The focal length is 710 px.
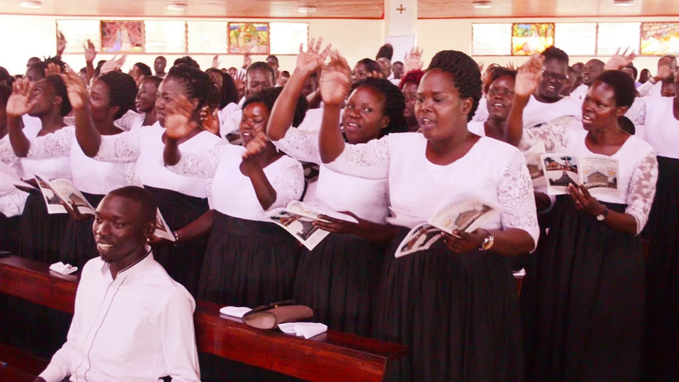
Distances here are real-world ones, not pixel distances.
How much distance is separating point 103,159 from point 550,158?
243 centimetres

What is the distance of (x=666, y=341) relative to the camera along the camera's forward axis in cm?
445

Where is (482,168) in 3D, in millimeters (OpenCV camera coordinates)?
(523, -82, 2604)

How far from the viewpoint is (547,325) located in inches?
149

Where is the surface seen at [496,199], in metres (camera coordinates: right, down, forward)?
(0.58, 0.03, 2.62)

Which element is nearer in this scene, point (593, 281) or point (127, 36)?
point (593, 281)

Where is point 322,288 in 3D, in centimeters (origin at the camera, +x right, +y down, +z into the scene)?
(-8, 46, 333)

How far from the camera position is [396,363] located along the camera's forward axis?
8.63 ft

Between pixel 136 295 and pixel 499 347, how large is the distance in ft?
4.48

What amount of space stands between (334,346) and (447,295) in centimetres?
47

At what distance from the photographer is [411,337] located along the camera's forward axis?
8.80 ft

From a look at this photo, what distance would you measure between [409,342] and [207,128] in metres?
2.02

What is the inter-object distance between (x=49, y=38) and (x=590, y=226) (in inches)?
641

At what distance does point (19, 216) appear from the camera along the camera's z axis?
4980 mm

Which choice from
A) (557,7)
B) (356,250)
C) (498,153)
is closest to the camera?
(498,153)

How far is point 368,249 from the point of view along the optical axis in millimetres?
3344

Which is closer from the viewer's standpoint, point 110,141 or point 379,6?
point 110,141

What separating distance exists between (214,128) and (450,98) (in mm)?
1970

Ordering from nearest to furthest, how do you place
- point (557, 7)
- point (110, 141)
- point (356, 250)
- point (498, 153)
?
point (498, 153)
point (356, 250)
point (110, 141)
point (557, 7)

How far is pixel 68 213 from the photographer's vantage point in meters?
3.82

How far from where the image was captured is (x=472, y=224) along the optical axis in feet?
7.77

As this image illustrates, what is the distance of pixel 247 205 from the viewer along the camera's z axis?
354 centimetres
